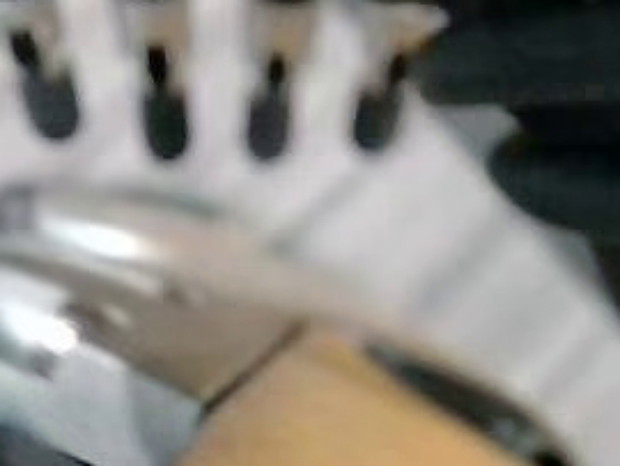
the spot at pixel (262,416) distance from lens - 112 millimetres
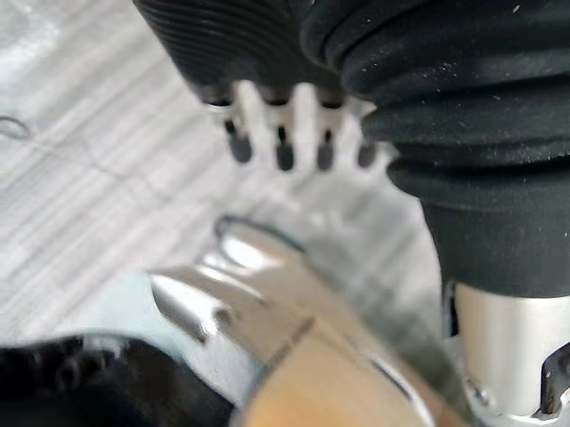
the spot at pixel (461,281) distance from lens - 79 millimetres
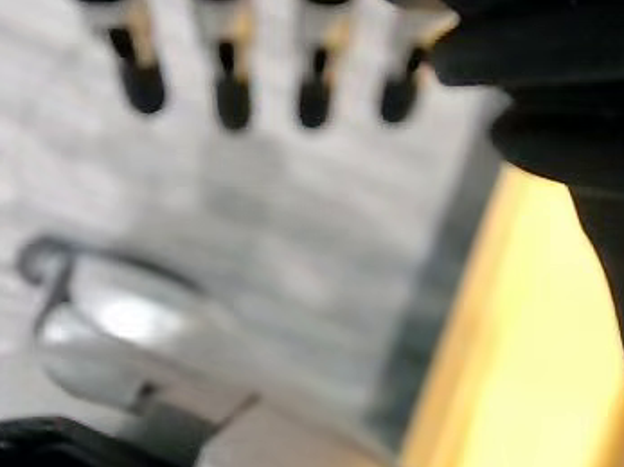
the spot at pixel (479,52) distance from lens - 70 millimetres
